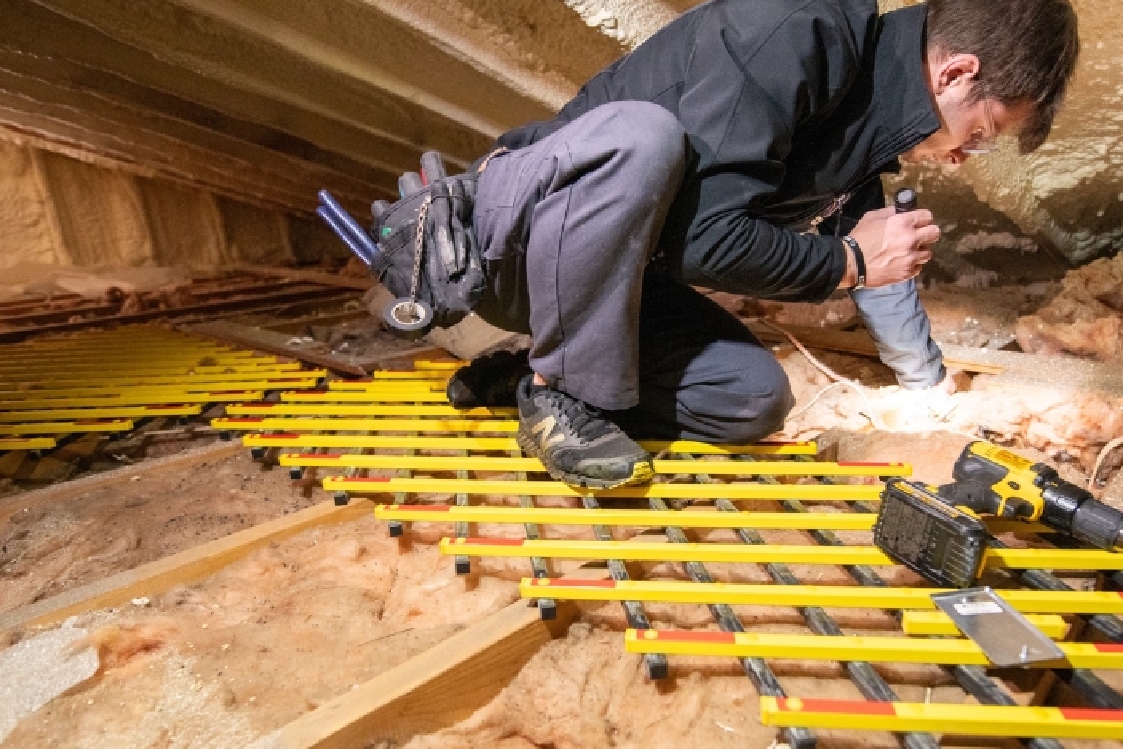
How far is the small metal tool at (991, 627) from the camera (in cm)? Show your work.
Opposite edges: (934, 596), (1064, 658)
Physical size across the line of sight ≈ 18.1 cm
Size in the image = √((1064 − 934)² + (658 − 596)²) = 144 px
Focal length ≈ 700 px
Distance from the camera = focal length × physical size / size in the image = 700 × 18.1 / 144 = 88.0 cm
